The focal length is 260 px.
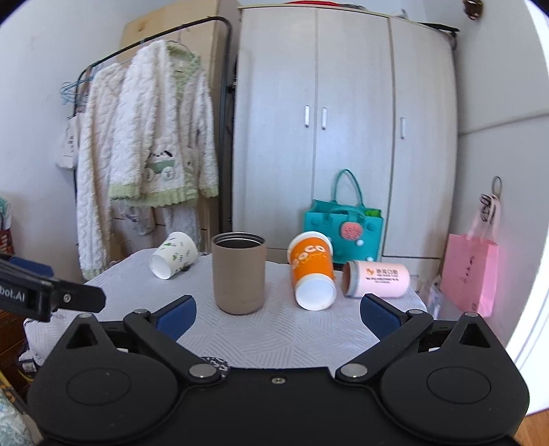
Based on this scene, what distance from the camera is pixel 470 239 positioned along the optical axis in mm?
784

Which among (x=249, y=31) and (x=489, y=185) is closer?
(x=489, y=185)

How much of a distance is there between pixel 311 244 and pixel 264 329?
0.18 m

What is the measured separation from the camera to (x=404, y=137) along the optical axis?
97.9 centimetres

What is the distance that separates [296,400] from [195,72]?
1155 millimetres

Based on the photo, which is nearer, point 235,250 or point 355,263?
point 235,250

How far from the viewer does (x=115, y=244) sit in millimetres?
1371

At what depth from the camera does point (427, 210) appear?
1.06 m

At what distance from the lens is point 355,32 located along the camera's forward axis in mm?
850

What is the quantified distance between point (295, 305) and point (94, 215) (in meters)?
0.90

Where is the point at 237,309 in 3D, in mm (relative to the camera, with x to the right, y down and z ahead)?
(-57, 98, 348)

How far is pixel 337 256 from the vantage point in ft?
3.18

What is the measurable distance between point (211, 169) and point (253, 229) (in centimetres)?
33.3

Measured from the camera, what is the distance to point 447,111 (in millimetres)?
910

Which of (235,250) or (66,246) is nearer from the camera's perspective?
(235,250)

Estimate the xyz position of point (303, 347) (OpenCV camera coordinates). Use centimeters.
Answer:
(3.1, 13.2, 29.3)

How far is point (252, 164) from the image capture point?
1.09 metres

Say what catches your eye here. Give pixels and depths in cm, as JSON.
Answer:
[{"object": "orange paper cup", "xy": [313, 271], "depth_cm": 37.5}, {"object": "wardrobe", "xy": [343, 137], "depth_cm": 101.5}, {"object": "white leaf-print paper cup", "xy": [174, 255], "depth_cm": 43.8}, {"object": "tan cup", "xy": [239, 273], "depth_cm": 33.3}, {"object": "grey patterned cloth", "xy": [275, 336], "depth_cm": 31.2}, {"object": "pink cup", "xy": [377, 279], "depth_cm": 39.3}]
